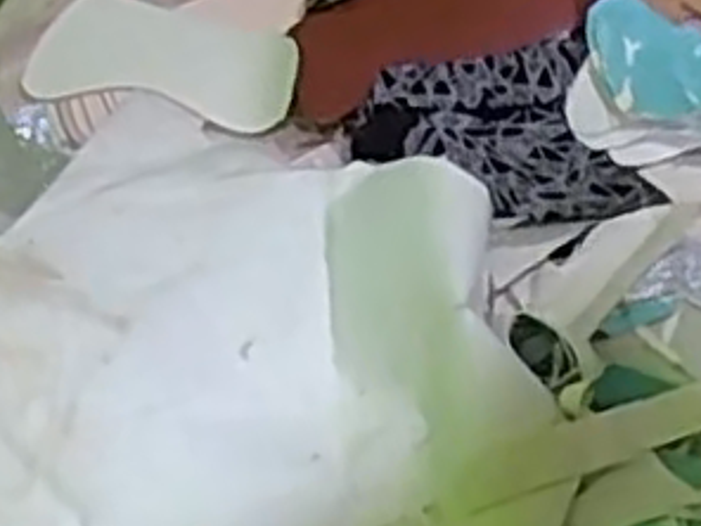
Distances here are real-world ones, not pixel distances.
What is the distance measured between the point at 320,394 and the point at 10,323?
154mm

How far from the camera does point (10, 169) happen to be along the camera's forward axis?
0.783 metres

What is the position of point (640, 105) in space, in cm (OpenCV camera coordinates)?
(15.9, -8.6, 77.5)

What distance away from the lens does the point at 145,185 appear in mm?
775

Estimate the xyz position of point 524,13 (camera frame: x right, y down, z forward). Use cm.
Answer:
(10.2, -14.6, 82.7)

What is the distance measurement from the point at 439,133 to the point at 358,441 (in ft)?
0.639

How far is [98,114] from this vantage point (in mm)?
801

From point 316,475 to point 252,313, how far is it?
0.099 meters

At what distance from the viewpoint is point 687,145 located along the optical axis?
0.776 metres

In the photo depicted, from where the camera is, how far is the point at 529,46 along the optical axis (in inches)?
31.27

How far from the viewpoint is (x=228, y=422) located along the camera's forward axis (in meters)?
0.676

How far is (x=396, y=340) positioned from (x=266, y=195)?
0.122 metres

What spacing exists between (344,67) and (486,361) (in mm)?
227

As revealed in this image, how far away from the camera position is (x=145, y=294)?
72.6 cm

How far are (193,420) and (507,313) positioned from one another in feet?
0.537

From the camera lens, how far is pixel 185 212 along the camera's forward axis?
29.81 inches

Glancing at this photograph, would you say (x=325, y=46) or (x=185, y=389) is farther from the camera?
(x=325, y=46)

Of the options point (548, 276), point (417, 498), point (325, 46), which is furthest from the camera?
point (325, 46)

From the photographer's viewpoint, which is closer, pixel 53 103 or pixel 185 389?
pixel 185 389

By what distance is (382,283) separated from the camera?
2.287 feet

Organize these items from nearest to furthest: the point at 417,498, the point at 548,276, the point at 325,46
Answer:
the point at 417,498, the point at 548,276, the point at 325,46

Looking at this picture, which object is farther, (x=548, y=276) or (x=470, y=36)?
(x=470, y=36)

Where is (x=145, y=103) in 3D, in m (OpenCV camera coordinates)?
(-0.116, -0.091, 0.805)
